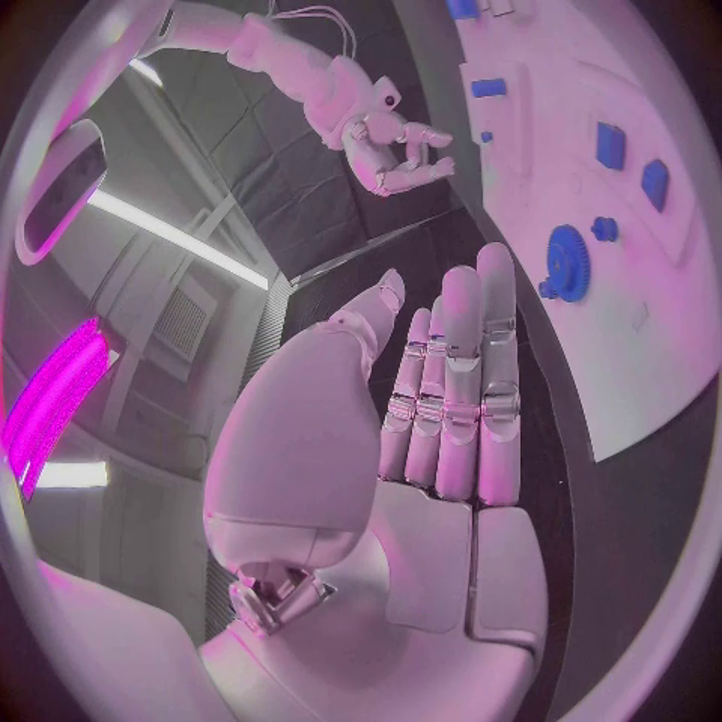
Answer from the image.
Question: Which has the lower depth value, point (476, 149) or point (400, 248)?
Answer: point (476, 149)

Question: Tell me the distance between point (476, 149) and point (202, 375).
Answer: roughly 2.07 m

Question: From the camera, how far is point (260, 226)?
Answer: roughly 1.09 m

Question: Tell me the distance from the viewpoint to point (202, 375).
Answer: roughly 1.47 m

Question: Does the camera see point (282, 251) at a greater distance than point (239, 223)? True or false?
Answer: false

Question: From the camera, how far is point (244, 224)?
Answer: roughly 2.14 m

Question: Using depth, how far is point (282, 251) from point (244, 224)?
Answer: roughly 1.56 m

